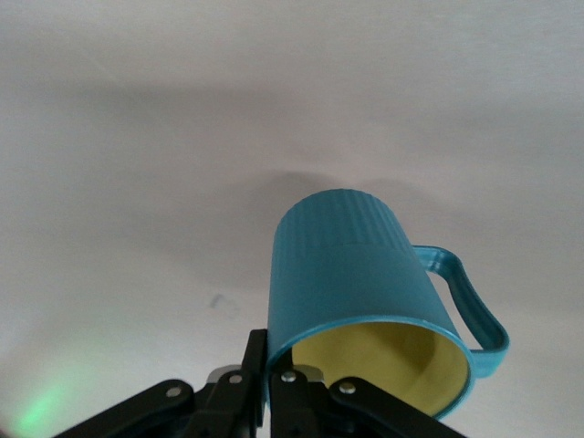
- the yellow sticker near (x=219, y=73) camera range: not visible
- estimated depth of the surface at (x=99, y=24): 23.9 cm
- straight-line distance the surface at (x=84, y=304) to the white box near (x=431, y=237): no white box visible
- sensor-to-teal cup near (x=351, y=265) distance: 13.5 cm
